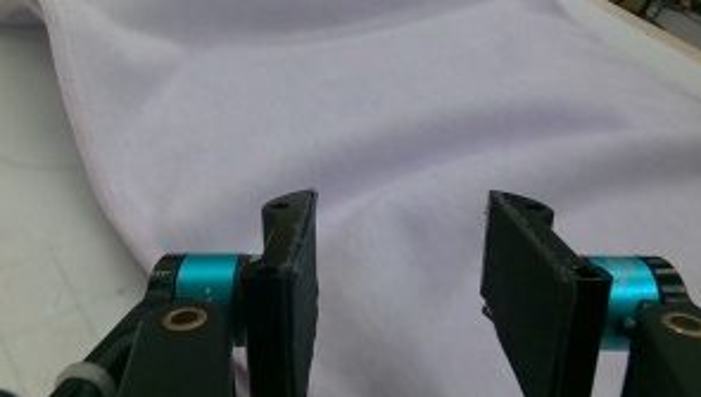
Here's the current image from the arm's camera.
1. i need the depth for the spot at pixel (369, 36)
Roughly 305 millimetres.
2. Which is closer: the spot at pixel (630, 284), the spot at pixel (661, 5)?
The closer one is the spot at pixel (630, 284).
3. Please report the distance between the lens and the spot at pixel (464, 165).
It's roughly 231 millimetres from the lens.
